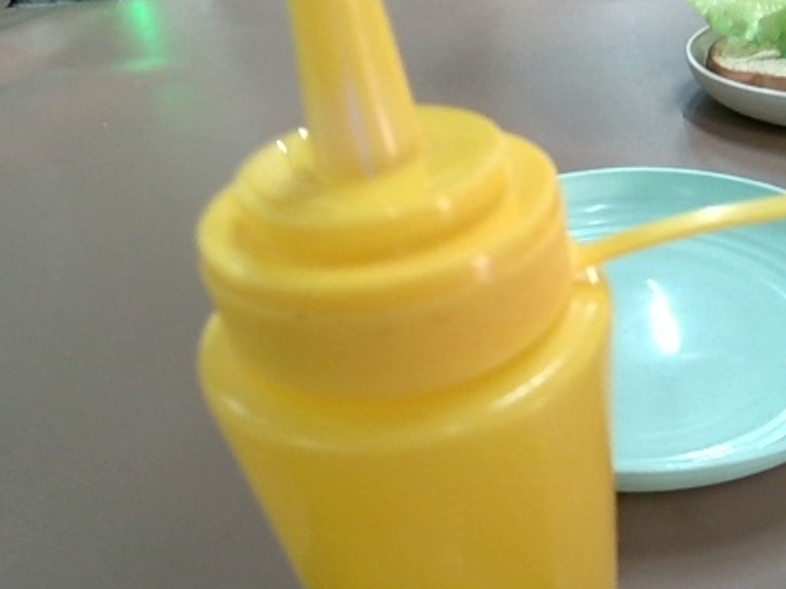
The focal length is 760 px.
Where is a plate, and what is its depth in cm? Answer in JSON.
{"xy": [759, 336], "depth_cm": 28.2}
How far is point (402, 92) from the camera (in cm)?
7.2
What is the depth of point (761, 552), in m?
0.217
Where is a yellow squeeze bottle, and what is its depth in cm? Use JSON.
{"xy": [404, 359], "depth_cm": 7.3}
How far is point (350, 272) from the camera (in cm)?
7.0
